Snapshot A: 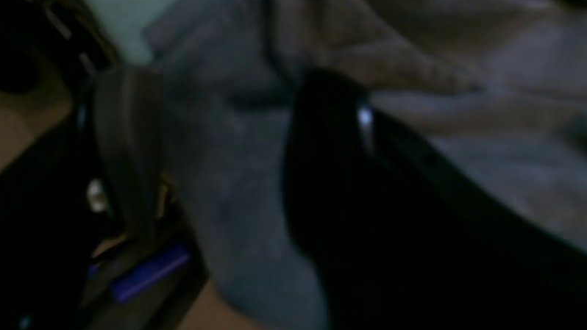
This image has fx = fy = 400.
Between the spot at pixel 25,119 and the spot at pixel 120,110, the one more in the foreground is the spot at pixel 120,110.
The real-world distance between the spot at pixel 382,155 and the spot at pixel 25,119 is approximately one hundred eight centimetres.
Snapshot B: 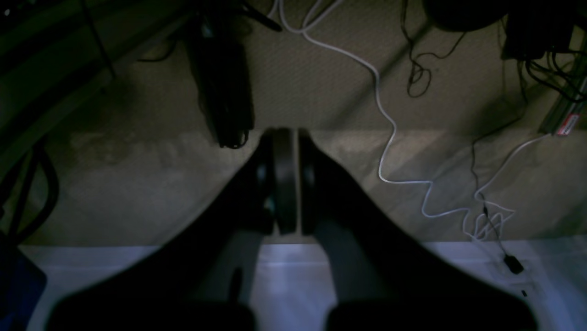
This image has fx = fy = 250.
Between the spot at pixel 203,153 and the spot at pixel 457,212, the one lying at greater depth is the spot at pixel 457,212.
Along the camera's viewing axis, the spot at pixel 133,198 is ninety-two centimetres out.
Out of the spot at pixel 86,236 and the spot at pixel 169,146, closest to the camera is the spot at pixel 169,146.
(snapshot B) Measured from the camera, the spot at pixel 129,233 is one hundred five centimetres away.
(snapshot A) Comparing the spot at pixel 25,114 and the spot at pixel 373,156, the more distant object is the spot at pixel 25,114.
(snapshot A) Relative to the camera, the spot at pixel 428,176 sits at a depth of seven centimetres.
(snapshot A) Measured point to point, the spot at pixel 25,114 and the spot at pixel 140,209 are one hundred five centimetres apart.
